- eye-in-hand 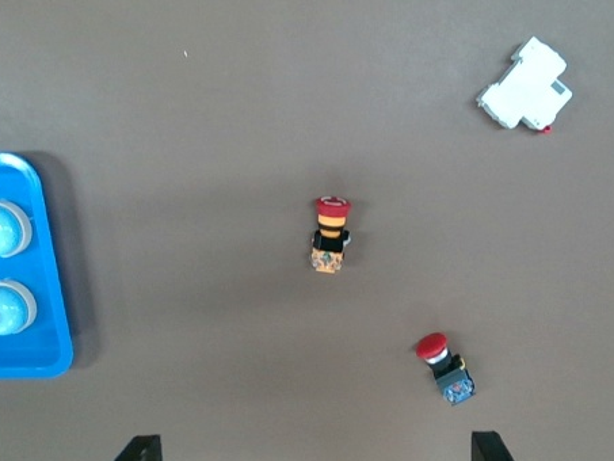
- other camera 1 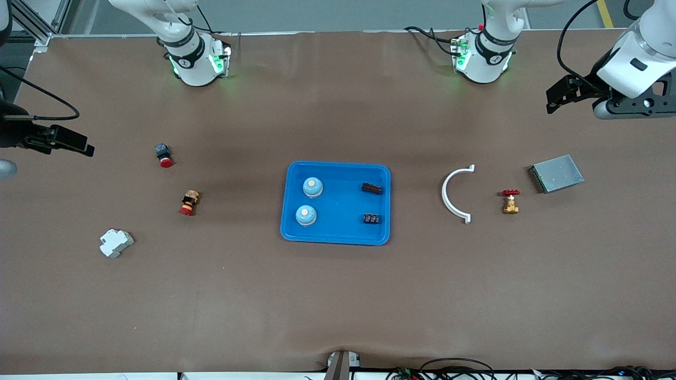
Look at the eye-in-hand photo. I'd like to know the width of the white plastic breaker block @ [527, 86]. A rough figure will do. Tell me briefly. The white plastic breaker block @ [527, 86] has a width of 8 cm.
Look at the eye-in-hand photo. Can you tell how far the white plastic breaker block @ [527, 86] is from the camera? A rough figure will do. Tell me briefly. The camera sees the white plastic breaker block @ [527, 86] at a depth of 50 cm.
